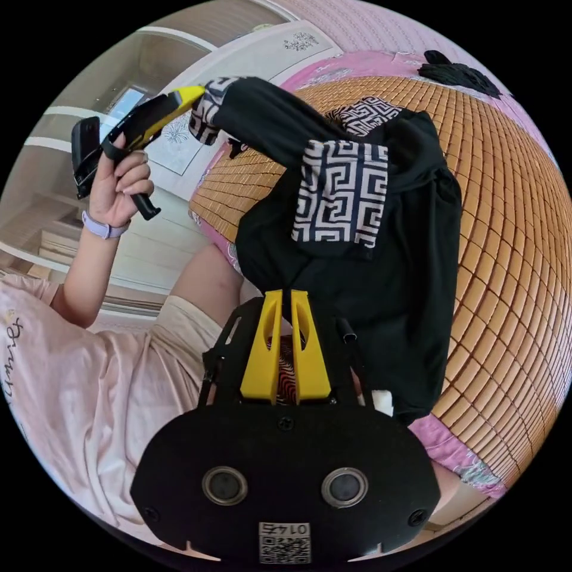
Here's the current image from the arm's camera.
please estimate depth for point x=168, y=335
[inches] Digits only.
9.2
